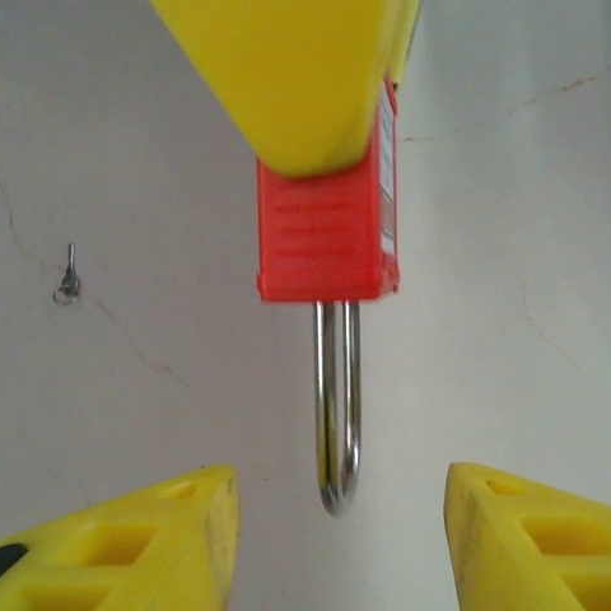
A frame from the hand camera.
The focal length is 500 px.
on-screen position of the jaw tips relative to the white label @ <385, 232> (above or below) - Below
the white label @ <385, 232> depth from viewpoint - 8.3 centimetres
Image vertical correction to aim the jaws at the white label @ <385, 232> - Up
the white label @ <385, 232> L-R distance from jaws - 0.7 centimetres right
